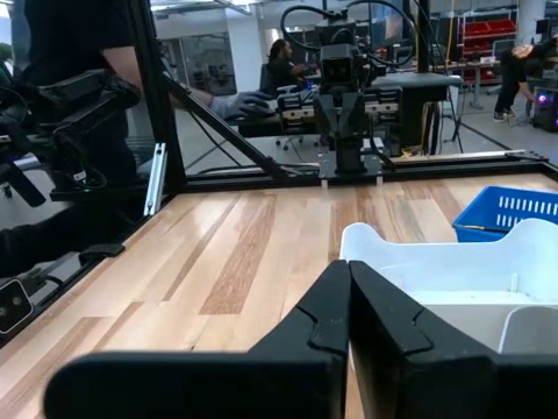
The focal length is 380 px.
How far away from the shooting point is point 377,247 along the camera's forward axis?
1.244ft

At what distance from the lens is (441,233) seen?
508 mm

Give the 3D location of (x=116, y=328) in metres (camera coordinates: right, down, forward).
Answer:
(-0.165, 0.123, 0.402)

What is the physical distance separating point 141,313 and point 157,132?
436 millimetres

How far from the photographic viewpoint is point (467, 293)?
368mm

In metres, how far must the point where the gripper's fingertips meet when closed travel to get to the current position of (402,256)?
0.292

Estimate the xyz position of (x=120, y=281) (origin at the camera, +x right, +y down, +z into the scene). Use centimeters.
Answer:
(-19.9, 9.1, 49.5)

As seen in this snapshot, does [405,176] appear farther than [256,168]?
No

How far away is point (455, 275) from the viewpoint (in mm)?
371

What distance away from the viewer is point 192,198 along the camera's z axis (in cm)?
77.8

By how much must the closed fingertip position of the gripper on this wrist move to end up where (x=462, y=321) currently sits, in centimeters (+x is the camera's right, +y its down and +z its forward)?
(10.3, 5.7, 13.6)

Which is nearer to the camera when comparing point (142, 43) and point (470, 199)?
point (470, 199)

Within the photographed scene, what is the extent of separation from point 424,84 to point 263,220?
81.0cm

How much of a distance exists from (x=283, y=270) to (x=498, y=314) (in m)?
0.271

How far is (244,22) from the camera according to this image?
3730 millimetres

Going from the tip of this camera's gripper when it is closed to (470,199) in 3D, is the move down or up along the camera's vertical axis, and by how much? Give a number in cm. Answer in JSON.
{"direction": "up", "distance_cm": 3.6}

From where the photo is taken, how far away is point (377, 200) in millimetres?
648

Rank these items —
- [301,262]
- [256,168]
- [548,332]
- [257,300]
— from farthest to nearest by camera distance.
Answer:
1. [256,168]
2. [301,262]
3. [257,300]
4. [548,332]

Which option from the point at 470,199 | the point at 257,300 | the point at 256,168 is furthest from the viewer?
the point at 256,168

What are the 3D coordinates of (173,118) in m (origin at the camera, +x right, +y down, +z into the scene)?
(-0.202, -0.177, 0.754)

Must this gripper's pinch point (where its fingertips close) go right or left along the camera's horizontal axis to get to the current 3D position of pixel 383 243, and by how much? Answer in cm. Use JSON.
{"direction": "right", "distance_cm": 8.6}

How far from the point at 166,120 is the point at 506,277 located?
639 mm

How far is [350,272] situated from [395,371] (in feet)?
0.115

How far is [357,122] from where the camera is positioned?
53.9cm

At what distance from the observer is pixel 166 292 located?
0.454m

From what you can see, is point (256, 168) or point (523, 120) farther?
point (523, 120)

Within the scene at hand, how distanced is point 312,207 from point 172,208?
0.268 meters
